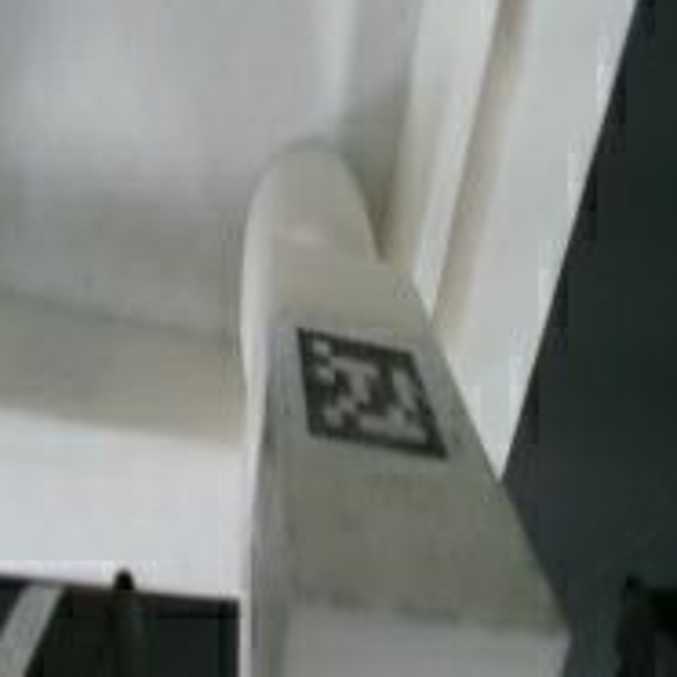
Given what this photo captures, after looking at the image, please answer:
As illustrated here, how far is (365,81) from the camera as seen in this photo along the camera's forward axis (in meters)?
0.136

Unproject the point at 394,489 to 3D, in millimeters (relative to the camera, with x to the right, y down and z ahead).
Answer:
(7, 11, 72)

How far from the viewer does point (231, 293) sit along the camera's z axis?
0.148 meters

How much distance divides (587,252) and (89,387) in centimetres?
13.3

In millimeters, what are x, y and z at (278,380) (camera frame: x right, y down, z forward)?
(-9, 3, 82)

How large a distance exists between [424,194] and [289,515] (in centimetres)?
6.9

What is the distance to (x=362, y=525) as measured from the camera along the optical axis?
0.067 m

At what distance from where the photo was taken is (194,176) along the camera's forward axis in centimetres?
13.8

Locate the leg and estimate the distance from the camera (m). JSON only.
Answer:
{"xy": [365, 467], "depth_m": 0.073}

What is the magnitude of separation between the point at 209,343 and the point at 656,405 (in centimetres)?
14.1

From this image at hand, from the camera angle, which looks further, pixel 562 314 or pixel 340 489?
pixel 562 314

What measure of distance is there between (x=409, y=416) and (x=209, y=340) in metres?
0.082

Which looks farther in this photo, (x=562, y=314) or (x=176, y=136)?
(x=562, y=314)

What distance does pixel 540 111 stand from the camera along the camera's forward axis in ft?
0.382

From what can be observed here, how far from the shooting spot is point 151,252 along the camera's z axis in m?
0.142

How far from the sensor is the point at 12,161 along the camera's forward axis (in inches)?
5.16

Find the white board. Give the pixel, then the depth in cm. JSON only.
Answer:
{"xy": [74, 140], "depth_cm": 13.1}

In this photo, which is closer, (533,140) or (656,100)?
(533,140)

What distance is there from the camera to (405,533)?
67 mm
